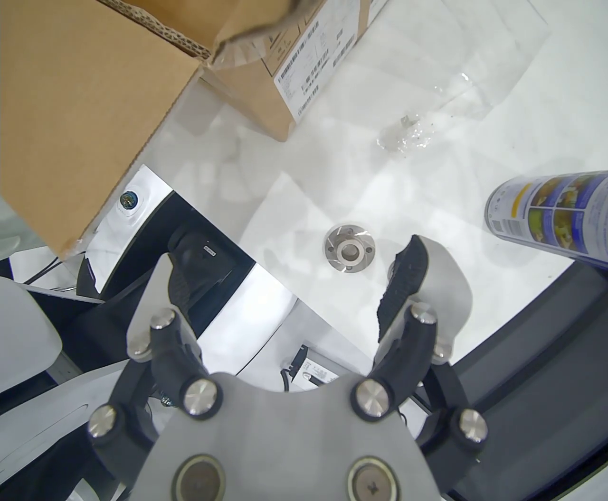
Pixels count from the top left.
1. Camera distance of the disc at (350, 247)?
25.2 cm.
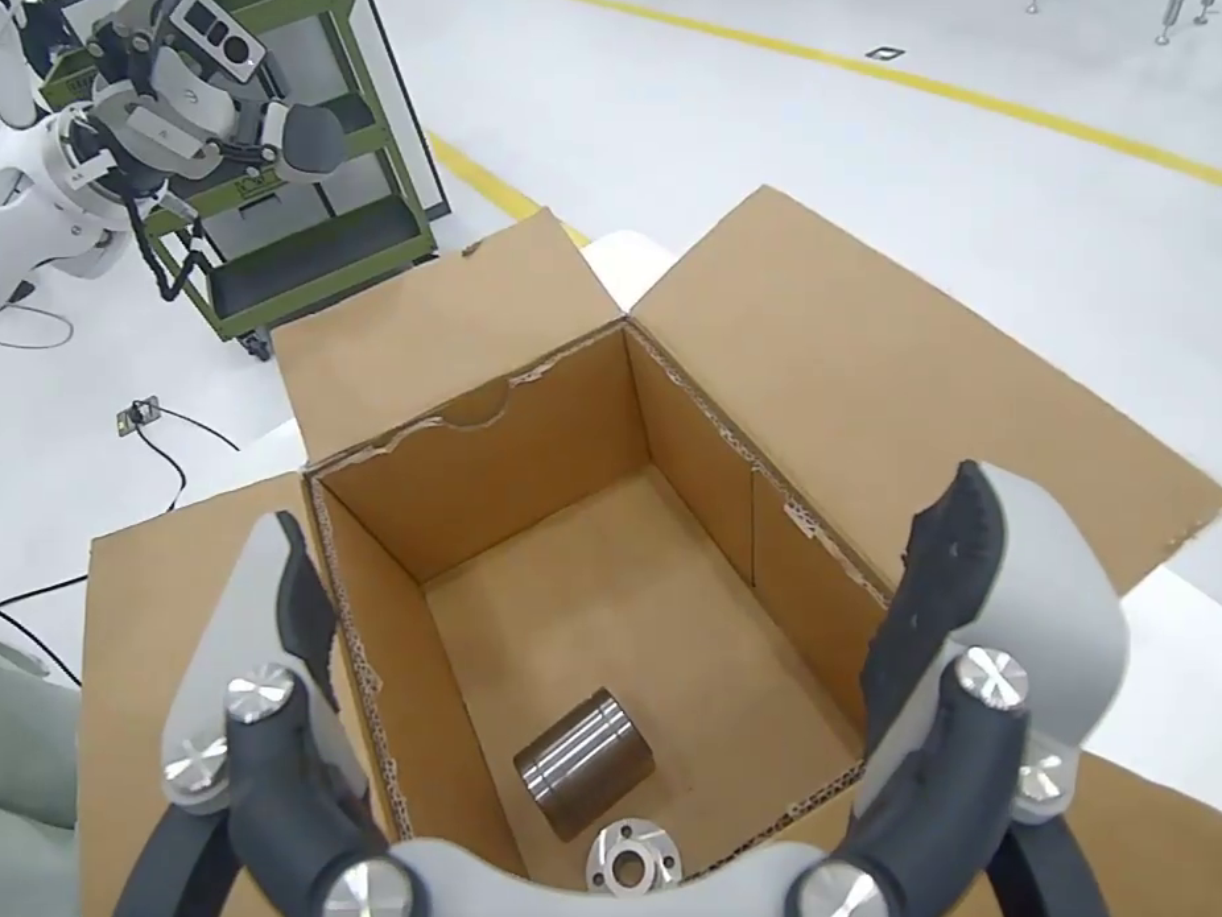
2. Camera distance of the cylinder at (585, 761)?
36.0 cm.
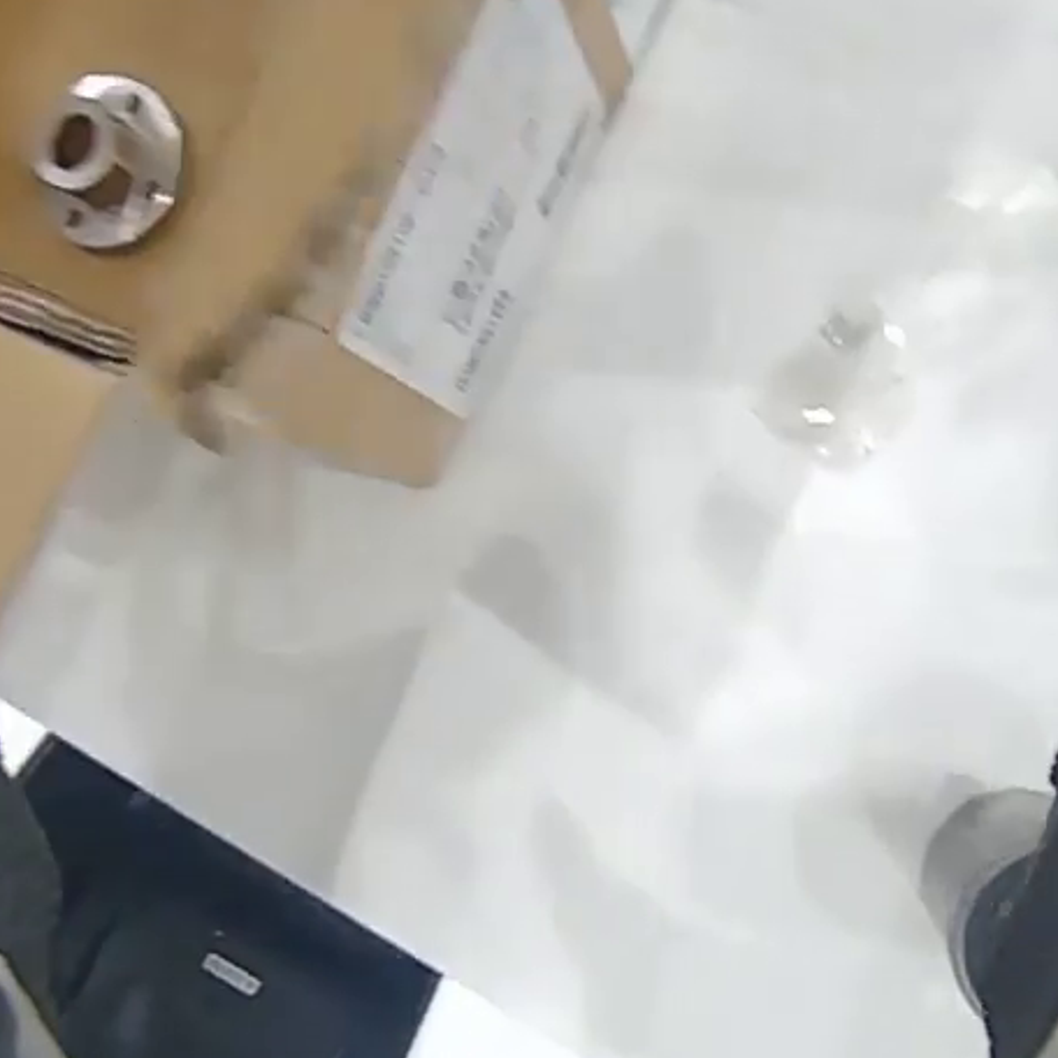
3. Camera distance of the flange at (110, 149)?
34.5 cm.
